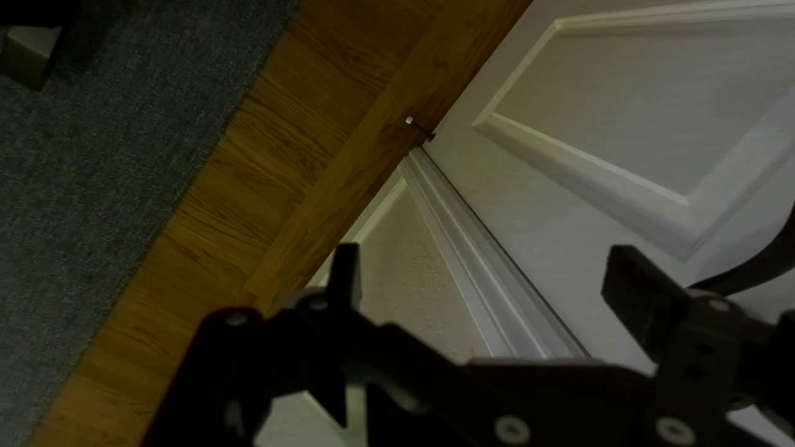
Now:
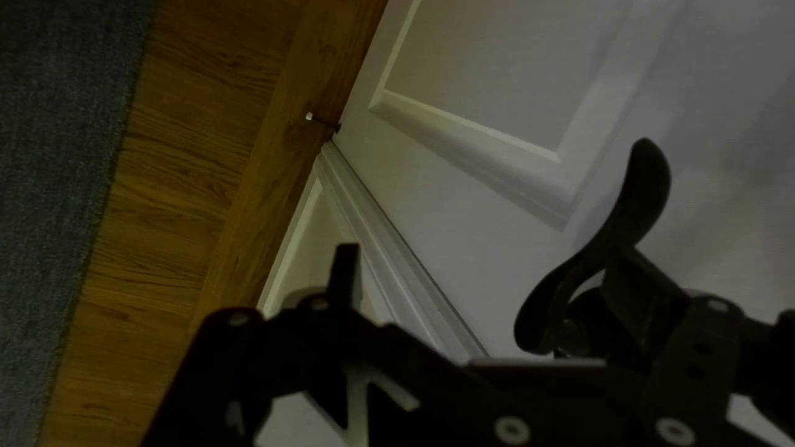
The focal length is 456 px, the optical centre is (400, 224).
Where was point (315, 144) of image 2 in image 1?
[406, 147]
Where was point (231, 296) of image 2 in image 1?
[291, 264]
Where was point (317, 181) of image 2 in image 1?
[401, 180]
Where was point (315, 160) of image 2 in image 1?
[401, 161]
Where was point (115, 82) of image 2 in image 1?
[252, 49]
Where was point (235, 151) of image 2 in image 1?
[333, 134]
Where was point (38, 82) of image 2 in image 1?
[190, 34]
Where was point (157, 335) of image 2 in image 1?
[216, 282]
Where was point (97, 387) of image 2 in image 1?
[152, 314]
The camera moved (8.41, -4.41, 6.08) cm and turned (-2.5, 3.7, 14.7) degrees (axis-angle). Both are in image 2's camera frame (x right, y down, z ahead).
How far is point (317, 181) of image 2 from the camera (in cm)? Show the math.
In image 1: (401, 180)
Lens distortion: small
Without the rotation = (401, 180) rotated by (2.5, -3.7, -14.7) degrees = (358, 165)
Disparity in x = 358 - 317 = 41 px
Pixels from centre = 358 - 400 = -42 px
Depth = (focal length * move right - pixels from centre * move ahead) / disparity = (456 * 8.41 - (-42) * 6.08) / 41 = (3834.96 - (-255.36)) / 41 = 4090.32 / 41 = 99.8 cm
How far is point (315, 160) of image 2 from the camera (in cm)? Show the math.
In image 1: (401, 161)
Lens distortion: small
Without the rotation = (401, 161) rotated by (2.5, -3.7, -14.7) degrees = (353, 146)
Disparity in x = 353 - 315 = 38 px
Pixels from centre = 353 - 400 = -47 px
Depth = (focal length * move right - pixels from centre * move ahead) / disparity = (456 * 8.41 - (-47) * 6.08) / 38 = (3834.96 - (-285.76)) / 38 = 4120.72 / 38 = 108.4 cm
